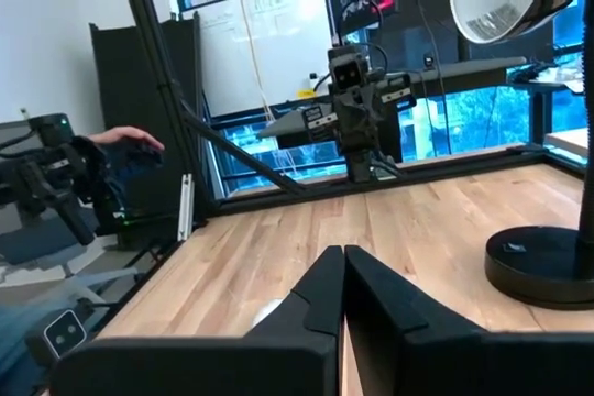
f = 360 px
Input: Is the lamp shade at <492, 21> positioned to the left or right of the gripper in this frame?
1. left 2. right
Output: 2
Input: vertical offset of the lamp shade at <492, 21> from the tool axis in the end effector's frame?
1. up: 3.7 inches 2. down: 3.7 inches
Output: 1
